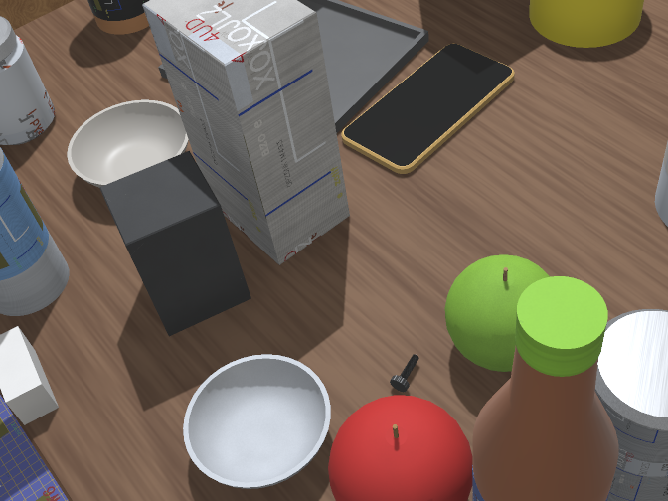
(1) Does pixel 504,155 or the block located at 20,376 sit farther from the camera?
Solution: pixel 504,155
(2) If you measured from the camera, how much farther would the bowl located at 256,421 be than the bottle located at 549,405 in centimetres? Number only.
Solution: 22.9
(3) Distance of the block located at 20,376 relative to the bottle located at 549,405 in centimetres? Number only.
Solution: 36.6
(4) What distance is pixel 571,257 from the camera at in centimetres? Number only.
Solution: 59.1
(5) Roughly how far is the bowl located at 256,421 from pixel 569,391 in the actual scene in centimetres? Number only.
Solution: 27.5
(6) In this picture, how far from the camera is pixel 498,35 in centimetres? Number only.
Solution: 75.7
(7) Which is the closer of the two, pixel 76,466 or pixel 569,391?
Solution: pixel 569,391
